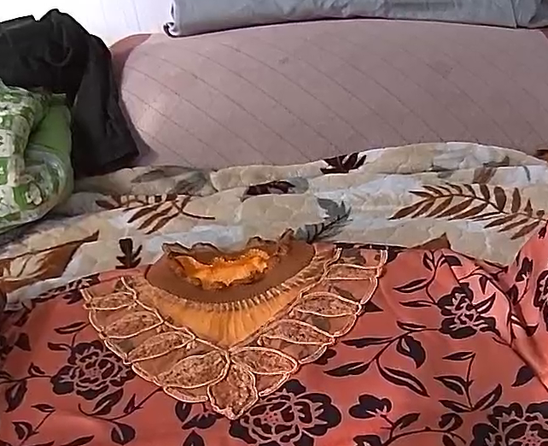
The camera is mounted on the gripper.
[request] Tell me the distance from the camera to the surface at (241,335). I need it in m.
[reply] 0.418 m from the camera.
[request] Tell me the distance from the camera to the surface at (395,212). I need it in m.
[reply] 0.577 m from the camera.
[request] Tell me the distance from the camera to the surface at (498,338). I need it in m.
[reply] 0.360 m from the camera.
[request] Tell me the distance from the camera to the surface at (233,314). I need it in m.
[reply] 0.444 m from the camera.
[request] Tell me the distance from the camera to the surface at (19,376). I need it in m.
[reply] 0.401 m from the camera.
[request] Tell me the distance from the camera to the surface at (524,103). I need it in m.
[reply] 0.655 m from the camera.
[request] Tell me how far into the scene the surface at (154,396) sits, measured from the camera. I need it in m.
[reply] That's 0.366 m.
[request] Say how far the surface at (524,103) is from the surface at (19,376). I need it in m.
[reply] I'd say 0.683 m.
